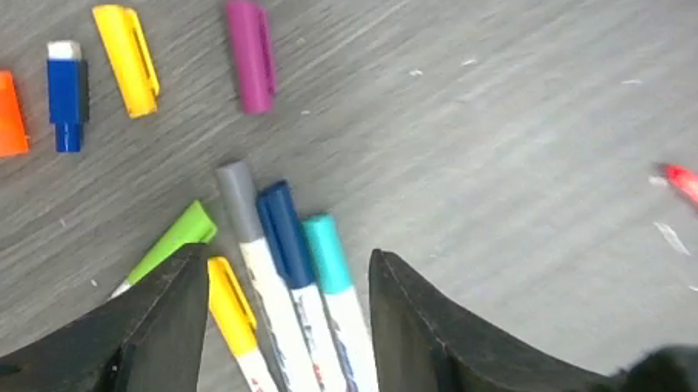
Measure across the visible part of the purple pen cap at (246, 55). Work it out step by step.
Physical span: about 1.4 cm
Edges: (233, 58), (271, 52)
Apparent span = sqrt((271 - 233)^2 + (58 - 52)^2) = 38 px
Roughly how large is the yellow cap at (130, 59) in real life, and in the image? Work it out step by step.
Physical span: about 4.1 cm
Edges: (112, 5), (148, 113)
Apparent span = sqrt((148 - 112)^2 + (113 - 5)^2) = 114 px
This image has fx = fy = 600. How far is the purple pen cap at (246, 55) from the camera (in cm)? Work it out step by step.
Distance from the camera = focal length * physical span / apparent span = 600 * 1.4 / 38 = 22.1 cm
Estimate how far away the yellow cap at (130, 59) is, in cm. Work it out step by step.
Distance from the camera = focal length * physical span / apparent span = 600 * 4.1 / 114 = 21.6 cm
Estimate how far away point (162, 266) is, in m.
0.125
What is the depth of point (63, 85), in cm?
22.0
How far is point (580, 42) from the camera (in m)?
0.232
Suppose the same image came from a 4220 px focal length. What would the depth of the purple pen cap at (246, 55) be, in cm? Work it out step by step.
Distance from the camera = focal length * physical span / apparent span = 4220 * 1.4 / 38 = 155.5 cm
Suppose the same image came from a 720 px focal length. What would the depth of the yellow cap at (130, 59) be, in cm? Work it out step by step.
Distance from the camera = focal length * physical span / apparent span = 720 * 4.1 / 114 = 25.9 cm
